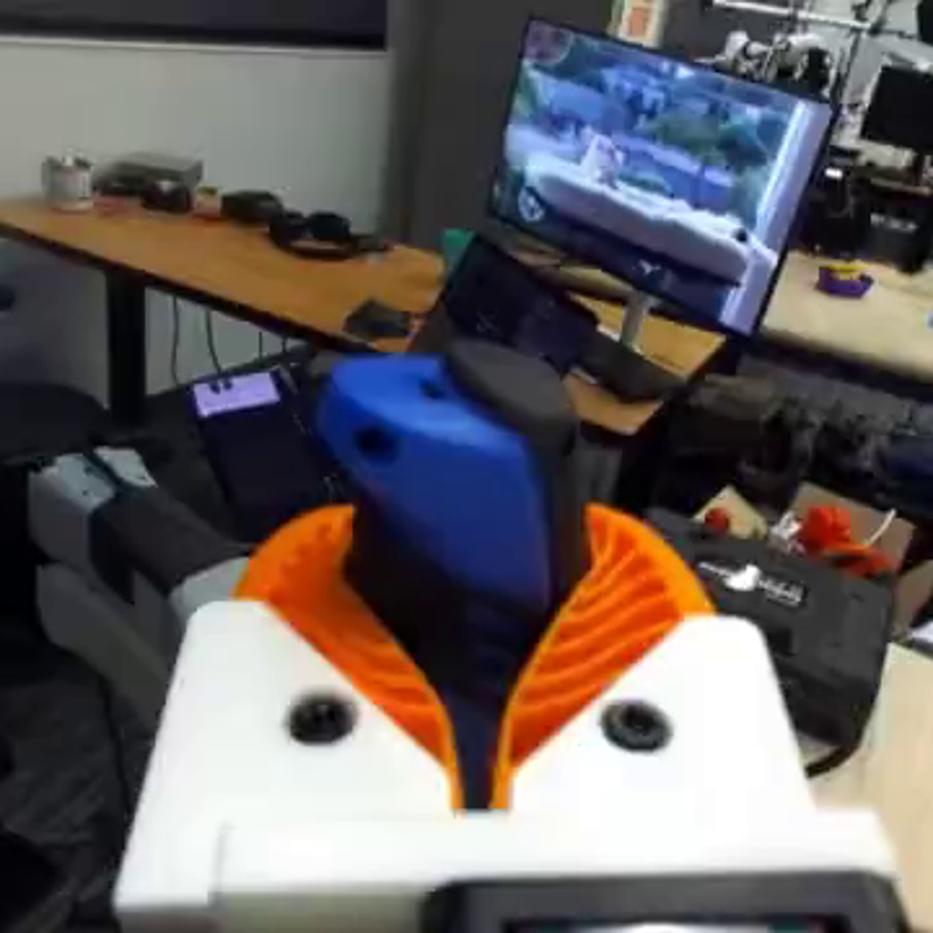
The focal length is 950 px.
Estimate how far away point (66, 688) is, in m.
1.95
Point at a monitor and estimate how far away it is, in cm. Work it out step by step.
Position in the image: (656, 151)
Opposite edges: (618, 275), (681, 64)
Size in pixels = sqrt((681 - 618)**2 + (275 - 64)**2) = 220 px
True size ~ 35.0 cm
Depth = focal length * true size / size in pixels = 950 * 35.0 / 220 = 151.1 cm
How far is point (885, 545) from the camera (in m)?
1.19
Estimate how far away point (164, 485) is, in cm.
270.4
